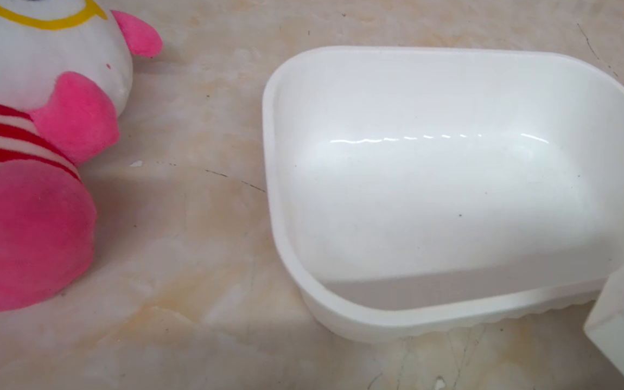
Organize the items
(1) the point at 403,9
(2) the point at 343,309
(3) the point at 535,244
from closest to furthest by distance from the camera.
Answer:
1. (2) the point at 343,309
2. (3) the point at 535,244
3. (1) the point at 403,9

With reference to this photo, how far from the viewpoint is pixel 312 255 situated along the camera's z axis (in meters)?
0.218

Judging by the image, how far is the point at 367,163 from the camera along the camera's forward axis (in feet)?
0.852

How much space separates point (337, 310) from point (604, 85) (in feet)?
0.815

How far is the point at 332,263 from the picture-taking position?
21.6cm

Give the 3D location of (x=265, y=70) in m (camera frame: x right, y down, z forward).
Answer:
(-0.034, -0.093, 0.320)

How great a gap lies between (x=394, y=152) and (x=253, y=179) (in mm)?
100

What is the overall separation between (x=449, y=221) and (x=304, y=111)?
0.116 metres

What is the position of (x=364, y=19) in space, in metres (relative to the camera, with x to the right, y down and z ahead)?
(0.055, -0.162, 0.375)

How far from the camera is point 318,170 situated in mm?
254

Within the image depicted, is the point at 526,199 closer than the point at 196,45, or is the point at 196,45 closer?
the point at 526,199

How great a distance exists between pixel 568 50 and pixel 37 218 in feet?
1.538

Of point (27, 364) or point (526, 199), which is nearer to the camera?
point (27, 364)

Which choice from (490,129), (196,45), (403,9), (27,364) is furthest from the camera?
(403,9)

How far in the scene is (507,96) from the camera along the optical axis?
259mm

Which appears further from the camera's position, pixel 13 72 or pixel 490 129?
pixel 490 129

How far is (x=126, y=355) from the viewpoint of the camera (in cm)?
19.1

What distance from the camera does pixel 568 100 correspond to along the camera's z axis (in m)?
0.251

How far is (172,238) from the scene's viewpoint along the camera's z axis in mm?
228

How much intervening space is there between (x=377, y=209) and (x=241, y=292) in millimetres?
96

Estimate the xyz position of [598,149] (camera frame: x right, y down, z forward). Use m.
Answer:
(0.213, -0.033, 0.241)

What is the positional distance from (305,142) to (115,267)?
12.7 cm

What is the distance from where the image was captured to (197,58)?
32.3cm
